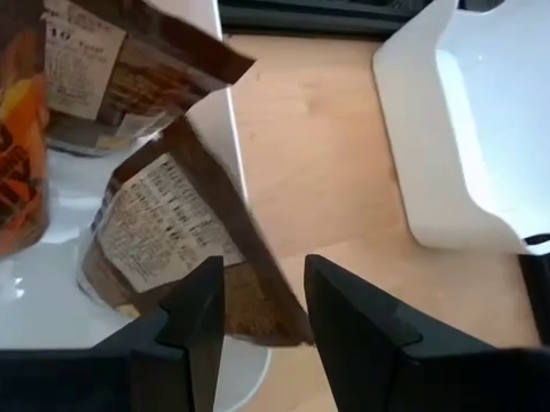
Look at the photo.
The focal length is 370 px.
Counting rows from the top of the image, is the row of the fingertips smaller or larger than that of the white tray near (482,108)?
larger

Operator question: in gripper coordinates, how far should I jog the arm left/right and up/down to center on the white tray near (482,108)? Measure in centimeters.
23.4 centimeters right, 2.7 centimeters up

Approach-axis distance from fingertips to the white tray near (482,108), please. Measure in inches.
10.5 inches

